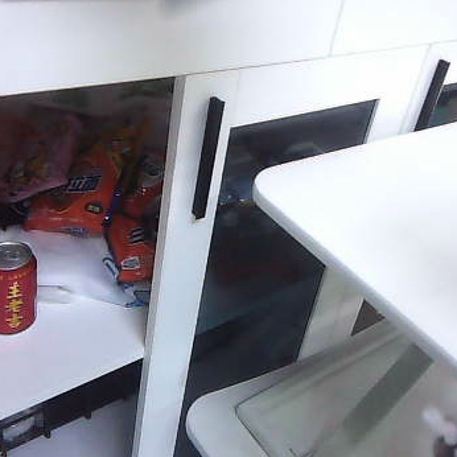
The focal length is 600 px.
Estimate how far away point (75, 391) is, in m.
1.09
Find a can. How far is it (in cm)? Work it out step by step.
Pixel: (8, 287)
Edges: (8, 242), (8, 334)
Size in the image = 334 - 242 = 92 px
Physical size ≈ 12.1 cm
Depth = focal length * physical size / size in the image = 600 * 12.1 / 92 = 78.9 cm
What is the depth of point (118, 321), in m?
0.83
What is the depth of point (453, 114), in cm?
96.6
